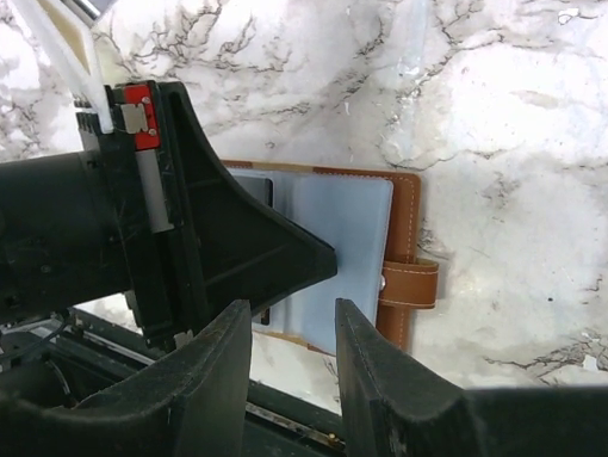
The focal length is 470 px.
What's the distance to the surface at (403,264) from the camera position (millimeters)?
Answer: 221 mm.
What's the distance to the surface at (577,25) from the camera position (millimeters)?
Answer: 188 mm.
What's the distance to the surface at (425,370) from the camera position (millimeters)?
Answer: 86 mm.
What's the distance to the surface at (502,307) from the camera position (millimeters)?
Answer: 216 mm.
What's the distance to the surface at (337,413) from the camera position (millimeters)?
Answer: 270 mm.
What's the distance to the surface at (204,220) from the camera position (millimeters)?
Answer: 191 mm.
